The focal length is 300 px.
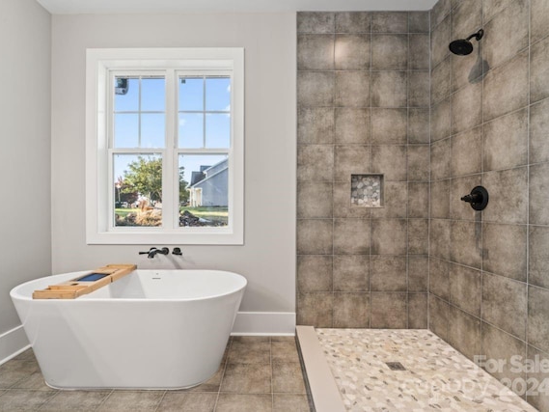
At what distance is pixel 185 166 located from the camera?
275cm

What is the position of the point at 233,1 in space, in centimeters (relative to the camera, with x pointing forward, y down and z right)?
(244, -164, -34)

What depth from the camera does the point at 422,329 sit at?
2.61m

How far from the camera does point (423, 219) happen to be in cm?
259

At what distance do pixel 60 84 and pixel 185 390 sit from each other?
2629 mm

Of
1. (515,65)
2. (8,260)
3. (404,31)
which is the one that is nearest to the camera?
(515,65)

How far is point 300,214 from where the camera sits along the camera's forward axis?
2573 mm

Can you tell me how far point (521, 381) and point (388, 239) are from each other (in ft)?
3.92

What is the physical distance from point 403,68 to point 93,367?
3102 mm

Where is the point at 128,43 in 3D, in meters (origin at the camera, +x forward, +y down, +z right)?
(2.57, -1.39, -1.25)

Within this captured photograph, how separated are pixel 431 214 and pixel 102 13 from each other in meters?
3.25

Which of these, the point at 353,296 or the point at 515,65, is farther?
the point at 353,296

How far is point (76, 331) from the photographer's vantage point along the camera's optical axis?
166 centimetres

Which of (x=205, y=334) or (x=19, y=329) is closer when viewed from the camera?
(x=205, y=334)

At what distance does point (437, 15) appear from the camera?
97.9 inches

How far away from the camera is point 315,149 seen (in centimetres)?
257

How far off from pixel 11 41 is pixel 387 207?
3145 millimetres

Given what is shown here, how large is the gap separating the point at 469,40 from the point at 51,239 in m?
3.54

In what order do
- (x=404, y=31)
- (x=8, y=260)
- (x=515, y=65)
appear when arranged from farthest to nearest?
(x=404, y=31), (x=8, y=260), (x=515, y=65)

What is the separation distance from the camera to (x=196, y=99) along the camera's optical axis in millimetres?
2762

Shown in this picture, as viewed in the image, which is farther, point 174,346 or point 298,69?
point 298,69

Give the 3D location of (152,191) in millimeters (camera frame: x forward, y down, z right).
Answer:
(2774, -133, -1125)

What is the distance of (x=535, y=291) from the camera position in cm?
157
